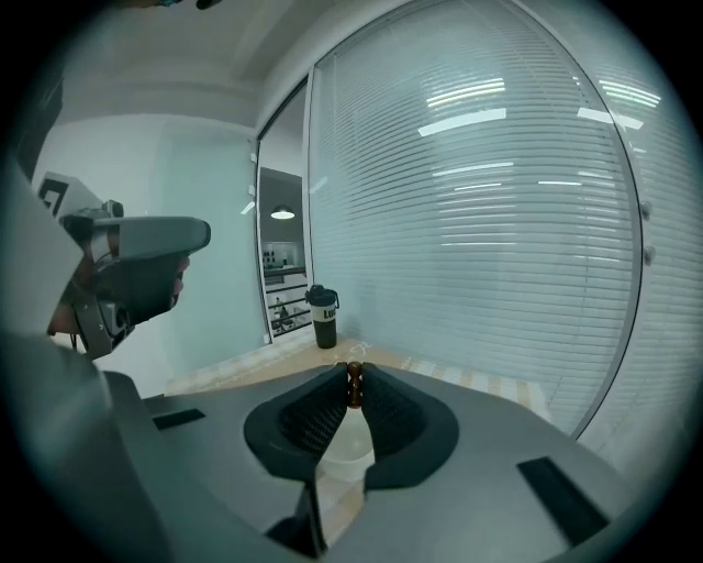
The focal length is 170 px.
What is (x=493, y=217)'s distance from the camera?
288 millimetres

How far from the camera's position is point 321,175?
62.3 cm

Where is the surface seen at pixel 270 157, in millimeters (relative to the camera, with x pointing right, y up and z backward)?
(-775, 1146, -1254)

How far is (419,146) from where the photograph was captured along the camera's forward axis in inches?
14.42

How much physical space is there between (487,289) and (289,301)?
73.37 inches

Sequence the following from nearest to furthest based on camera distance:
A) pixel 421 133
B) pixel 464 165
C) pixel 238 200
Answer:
pixel 464 165
pixel 421 133
pixel 238 200

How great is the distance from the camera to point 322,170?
0.62m

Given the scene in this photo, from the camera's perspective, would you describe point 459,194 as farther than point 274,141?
No

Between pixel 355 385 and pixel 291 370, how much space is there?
40.1cm

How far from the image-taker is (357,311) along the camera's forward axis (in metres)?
0.59

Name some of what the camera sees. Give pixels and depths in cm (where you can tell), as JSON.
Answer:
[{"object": "cup", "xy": [346, 451]}, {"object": "tumbler", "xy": [323, 316], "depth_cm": 50.7}]

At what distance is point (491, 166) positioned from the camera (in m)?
0.26

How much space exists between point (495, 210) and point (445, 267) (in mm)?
180

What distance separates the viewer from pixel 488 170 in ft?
0.89

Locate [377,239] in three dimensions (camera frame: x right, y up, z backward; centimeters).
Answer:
(7.5, 12.7, -50.6)

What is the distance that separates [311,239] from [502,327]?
0.73 meters

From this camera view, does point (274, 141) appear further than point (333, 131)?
Yes

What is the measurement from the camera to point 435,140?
332 mm
